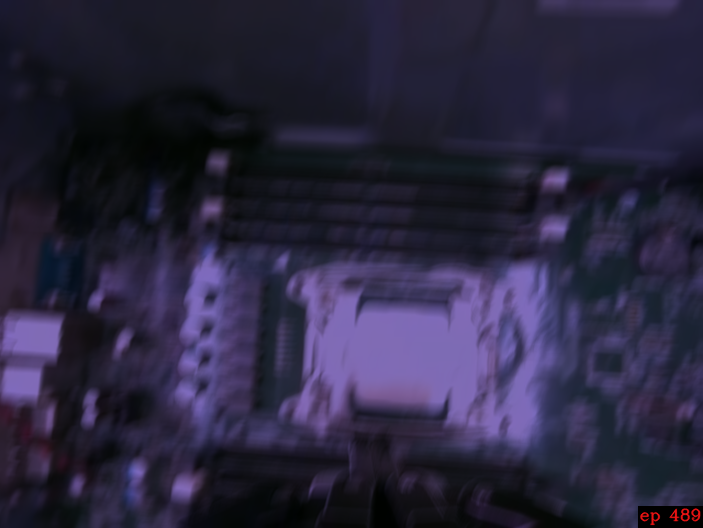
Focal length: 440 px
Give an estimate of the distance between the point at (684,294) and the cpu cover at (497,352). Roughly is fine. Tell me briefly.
9 cm or so.
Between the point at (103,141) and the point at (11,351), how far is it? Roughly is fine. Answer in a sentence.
They're about 10 cm apart.
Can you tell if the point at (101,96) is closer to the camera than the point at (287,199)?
yes
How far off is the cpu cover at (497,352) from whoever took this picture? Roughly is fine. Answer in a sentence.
I'd estimate 19 cm.
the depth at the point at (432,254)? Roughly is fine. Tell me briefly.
19 cm, roughly.
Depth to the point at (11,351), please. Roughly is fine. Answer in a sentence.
The camera is 17 cm from the point at (11,351).
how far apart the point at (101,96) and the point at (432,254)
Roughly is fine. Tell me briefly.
Estimated: 15 cm.
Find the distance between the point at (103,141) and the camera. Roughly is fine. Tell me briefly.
20 cm.
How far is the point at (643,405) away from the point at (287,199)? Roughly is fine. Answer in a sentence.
It comes to 18 cm.
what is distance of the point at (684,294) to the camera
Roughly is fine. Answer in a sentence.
It's about 19 cm away.
